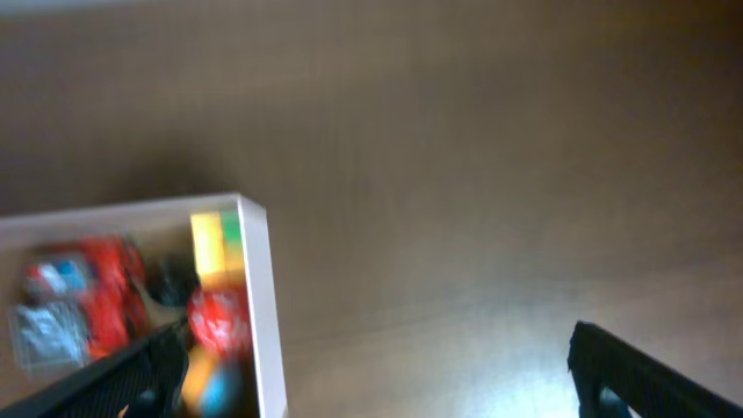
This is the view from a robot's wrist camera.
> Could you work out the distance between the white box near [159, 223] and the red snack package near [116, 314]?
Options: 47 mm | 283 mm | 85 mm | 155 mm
85 mm
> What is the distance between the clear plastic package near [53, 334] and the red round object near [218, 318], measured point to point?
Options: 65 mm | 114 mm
114 mm
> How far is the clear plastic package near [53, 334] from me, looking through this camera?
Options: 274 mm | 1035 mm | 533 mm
274 mm
